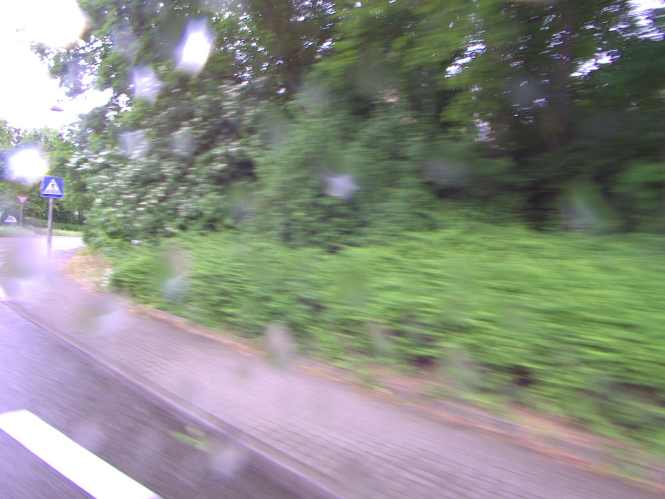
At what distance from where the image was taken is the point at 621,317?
359cm

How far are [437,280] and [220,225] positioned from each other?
4689 millimetres

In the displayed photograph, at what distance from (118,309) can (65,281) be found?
419cm

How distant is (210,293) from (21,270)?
8.91 meters

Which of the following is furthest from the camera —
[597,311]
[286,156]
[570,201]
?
[570,201]

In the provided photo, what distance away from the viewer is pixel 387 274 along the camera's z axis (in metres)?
5.14

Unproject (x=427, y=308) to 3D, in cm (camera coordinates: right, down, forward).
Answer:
(101, 61, 445)

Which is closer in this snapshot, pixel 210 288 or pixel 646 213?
pixel 210 288

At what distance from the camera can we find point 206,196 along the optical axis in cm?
837

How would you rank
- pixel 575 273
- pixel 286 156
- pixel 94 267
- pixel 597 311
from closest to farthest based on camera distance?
pixel 597 311
pixel 575 273
pixel 286 156
pixel 94 267

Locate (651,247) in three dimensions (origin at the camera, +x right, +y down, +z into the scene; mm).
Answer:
(3846, -22, 5213)

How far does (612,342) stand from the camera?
345cm

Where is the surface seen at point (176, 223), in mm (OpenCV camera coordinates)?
(-3277, -534, 8424)

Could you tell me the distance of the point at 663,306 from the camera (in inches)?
140

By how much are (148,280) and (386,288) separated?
5.01 m

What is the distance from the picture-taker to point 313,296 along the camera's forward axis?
192 inches

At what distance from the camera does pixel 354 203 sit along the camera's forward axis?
7540 millimetres

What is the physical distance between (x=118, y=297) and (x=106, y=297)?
1.08ft

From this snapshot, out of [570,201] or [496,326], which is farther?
[570,201]

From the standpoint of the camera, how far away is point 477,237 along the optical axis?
221 inches

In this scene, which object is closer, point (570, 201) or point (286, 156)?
point (286, 156)

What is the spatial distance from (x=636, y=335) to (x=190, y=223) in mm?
7711

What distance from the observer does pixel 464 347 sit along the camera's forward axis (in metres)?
4.04
